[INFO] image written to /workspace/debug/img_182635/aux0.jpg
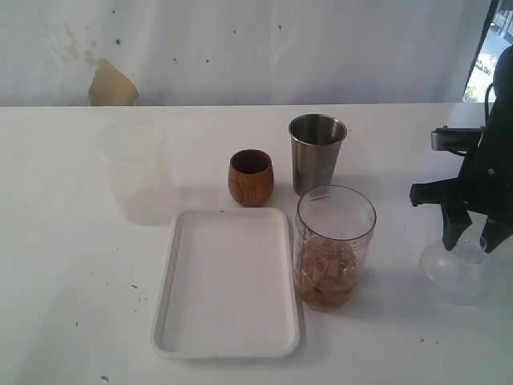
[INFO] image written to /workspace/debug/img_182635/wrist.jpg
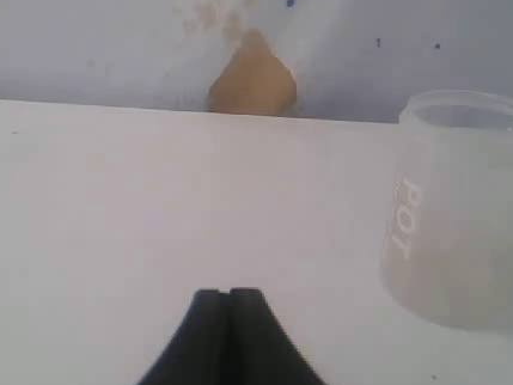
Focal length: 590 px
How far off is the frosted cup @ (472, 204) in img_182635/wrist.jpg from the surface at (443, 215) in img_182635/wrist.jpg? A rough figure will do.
2 centimeters.
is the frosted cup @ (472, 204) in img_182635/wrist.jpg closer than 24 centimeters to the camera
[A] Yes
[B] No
[B] No
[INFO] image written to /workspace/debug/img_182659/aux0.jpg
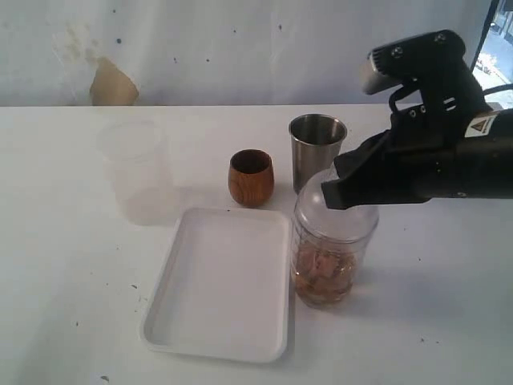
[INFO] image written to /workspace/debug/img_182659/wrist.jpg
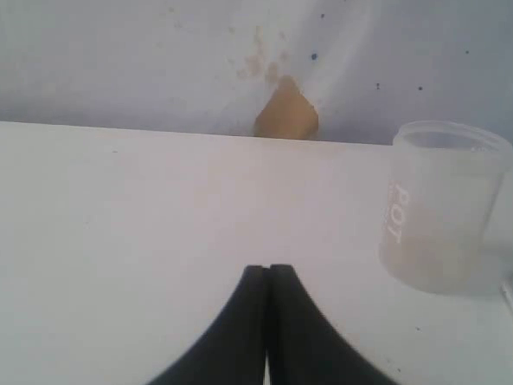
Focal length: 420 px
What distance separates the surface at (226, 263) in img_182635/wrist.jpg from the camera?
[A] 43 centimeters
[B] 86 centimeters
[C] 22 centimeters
[A] 43 centimeters
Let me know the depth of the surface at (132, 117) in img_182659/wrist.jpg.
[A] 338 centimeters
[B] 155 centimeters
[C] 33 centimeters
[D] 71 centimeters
[D] 71 centimeters
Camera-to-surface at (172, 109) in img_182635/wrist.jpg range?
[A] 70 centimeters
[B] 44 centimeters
[A] 70 centimeters
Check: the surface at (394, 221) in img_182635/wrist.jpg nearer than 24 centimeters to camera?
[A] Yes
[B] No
[B] No
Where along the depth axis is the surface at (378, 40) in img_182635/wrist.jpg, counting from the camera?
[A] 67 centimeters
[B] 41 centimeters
[A] 67 centimeters
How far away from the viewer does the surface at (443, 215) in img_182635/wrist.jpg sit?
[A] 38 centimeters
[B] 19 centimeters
[A] 38 centimeters
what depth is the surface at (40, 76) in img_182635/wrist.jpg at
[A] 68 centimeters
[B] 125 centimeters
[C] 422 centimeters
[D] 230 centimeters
[A] 68 centimeters
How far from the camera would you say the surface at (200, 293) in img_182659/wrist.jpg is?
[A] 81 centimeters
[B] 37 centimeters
[B] 37 centimeters
